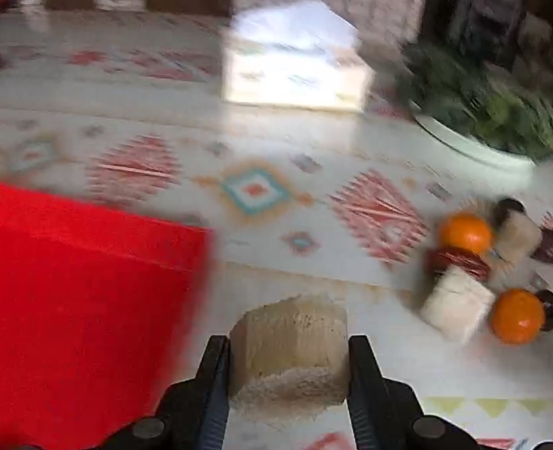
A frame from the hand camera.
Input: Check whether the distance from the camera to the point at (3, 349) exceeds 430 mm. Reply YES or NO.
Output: NO
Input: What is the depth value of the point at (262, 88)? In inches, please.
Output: 14.7 in
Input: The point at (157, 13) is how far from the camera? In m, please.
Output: 0.610 m
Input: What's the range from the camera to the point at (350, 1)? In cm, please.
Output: 80.2 cm
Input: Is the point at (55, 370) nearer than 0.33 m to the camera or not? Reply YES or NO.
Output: YES
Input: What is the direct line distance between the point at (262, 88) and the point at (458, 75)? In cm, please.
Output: 21.3 cm
